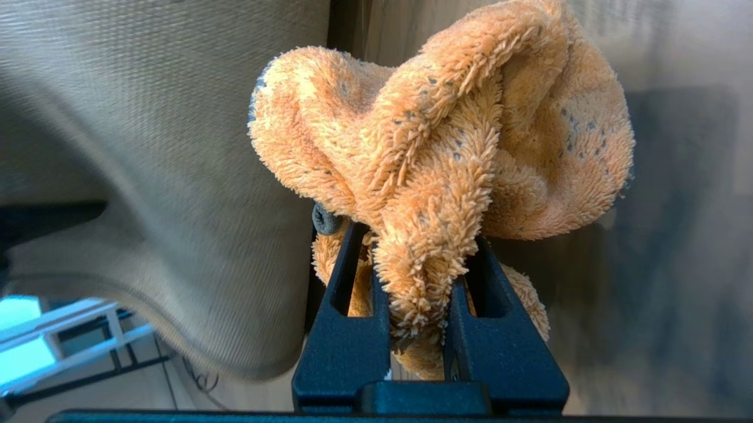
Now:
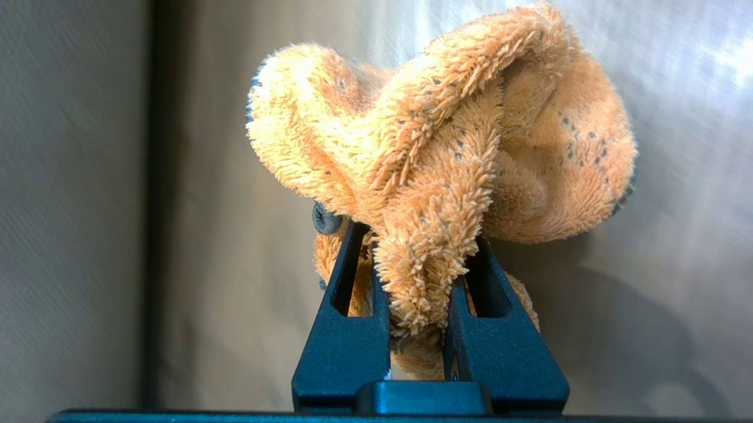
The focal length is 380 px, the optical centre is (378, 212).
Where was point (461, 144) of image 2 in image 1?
moved
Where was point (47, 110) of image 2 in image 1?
out of view
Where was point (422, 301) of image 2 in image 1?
moved
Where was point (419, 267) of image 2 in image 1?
moved
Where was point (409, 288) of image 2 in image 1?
moved
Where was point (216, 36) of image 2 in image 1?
out of view
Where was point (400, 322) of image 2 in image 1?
moved
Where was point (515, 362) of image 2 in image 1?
on the gripper
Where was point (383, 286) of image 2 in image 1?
moved
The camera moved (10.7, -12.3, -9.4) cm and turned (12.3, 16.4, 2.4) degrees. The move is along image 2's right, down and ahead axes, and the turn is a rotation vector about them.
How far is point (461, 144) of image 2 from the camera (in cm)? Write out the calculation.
In image 1: it moved, so can't triangulate
Depth ≈ 7.9 cm
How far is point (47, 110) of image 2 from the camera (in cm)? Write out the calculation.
In image 1: out of view, so can't triangulate
Depth ≈ 19.5 cm
